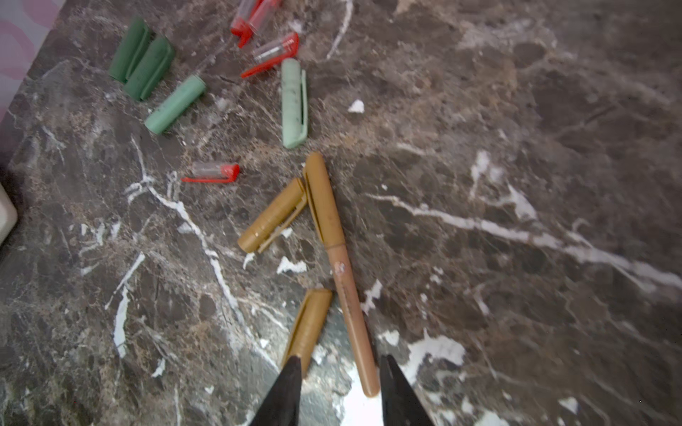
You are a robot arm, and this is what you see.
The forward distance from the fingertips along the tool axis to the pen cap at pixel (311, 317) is 1.5 inches.
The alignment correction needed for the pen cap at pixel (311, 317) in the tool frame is 0.7 inches to the left and 1.1 inches down.
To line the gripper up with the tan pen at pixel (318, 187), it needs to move 0.5 inches to the left.
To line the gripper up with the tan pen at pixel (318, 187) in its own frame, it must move 1.4 inches up.
